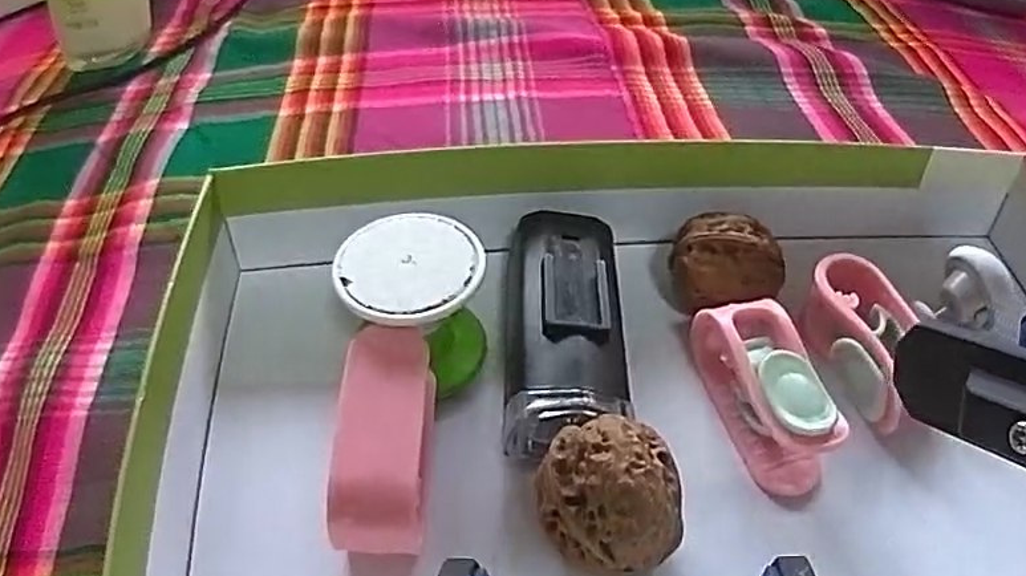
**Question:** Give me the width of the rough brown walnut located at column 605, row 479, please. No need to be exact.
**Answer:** approx. 28mm

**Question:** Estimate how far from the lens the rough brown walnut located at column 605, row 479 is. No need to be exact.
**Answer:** approx. 149mm

